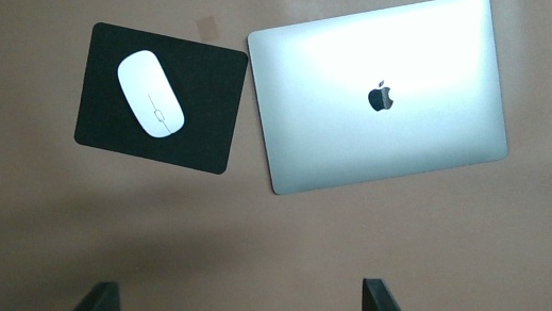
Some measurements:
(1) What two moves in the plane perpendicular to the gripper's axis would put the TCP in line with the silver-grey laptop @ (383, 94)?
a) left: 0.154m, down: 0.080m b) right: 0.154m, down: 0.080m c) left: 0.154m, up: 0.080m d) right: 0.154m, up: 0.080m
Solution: d) right: 0.154m, up: 0.080m
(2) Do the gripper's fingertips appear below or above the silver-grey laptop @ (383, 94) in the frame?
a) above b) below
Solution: b) below
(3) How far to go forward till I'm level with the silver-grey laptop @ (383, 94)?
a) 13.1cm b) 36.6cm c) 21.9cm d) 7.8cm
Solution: b) 36.6cm
